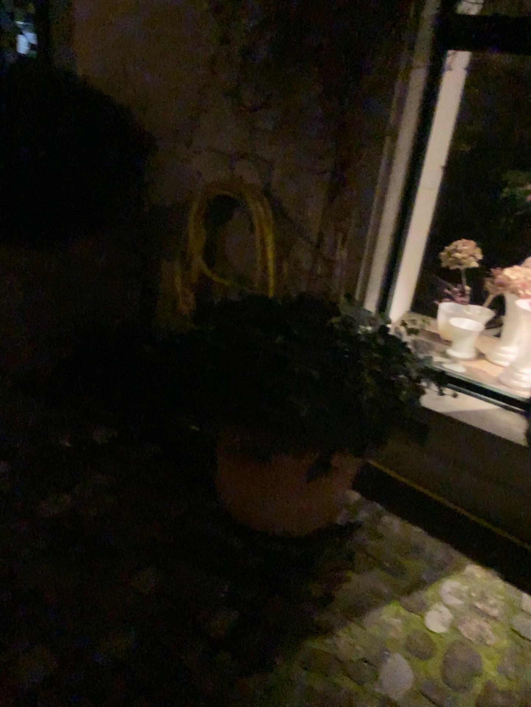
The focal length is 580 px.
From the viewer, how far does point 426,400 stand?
1998 millimetres

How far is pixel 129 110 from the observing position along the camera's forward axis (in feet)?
7.90

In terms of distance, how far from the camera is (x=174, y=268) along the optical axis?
2498 millimetres

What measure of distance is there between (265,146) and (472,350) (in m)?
1.19

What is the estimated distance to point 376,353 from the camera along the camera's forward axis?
172 cm

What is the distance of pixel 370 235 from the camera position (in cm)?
199

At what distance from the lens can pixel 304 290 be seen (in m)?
2.12

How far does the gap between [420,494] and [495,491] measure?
254 mm

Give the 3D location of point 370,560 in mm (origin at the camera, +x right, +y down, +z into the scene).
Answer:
(321, 650, 1761)

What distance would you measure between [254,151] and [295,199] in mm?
220

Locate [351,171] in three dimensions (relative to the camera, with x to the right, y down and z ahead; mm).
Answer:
(290, -585, 1950)

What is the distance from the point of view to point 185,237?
2412mm

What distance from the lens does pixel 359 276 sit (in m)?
2.08

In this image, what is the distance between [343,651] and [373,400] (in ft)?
2.10

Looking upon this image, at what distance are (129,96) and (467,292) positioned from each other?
5.37 ft

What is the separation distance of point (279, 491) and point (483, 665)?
0.69 meters

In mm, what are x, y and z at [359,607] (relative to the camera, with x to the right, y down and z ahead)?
(262, 722, 1604)

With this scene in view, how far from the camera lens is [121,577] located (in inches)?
62.2
